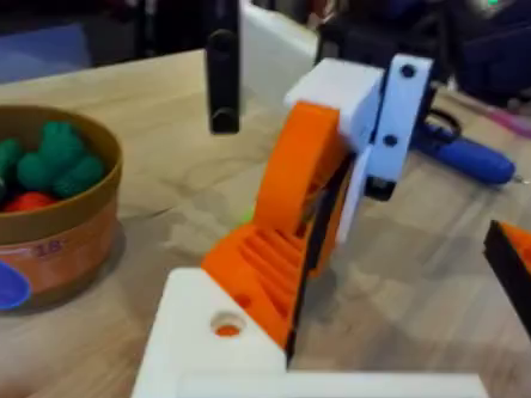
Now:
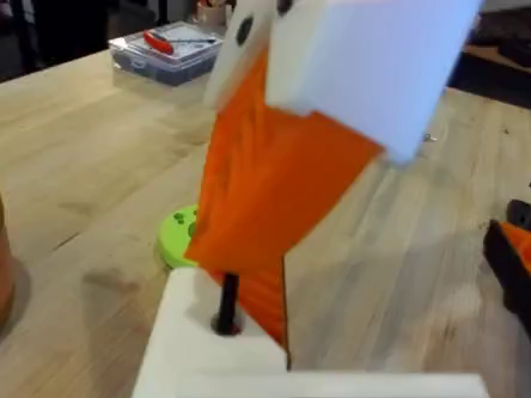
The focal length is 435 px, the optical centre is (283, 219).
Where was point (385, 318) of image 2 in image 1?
[447, 349]
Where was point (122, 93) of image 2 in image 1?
hidden
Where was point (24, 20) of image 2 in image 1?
[144, 11]
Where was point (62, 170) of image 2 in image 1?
[165, 149]
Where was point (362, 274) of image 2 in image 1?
[430, 301]
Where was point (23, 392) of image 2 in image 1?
[105, 336]
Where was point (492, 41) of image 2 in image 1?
out of view
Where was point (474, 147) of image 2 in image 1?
out of view
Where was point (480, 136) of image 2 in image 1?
out of view
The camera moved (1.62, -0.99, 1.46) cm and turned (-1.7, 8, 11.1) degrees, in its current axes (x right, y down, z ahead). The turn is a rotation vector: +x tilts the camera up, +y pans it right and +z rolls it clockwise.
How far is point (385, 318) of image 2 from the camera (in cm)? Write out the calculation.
In image 1: (447, 349)
Lens distortion: small
Corrected for the turn = (447, 349) rotated by (1.7, -8, -11.1) degrees = (399, 303)
Disparity in y = 303 - 318 = -15 px
Pixels from centre = 303 - 219 = 84 px
Depth = (focal length × move down - pixels from centre × move ahead) / disparity = (435 × (-0.99) - 84 × 1.46) / (-15) = (-430.65 - 122.64) / (-15) = -553.29 / (-15) = 36.9 cm
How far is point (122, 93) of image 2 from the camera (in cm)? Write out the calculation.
In image 1: hidden, so can't triangulate
Depth by eye ≈ 64.8 cm
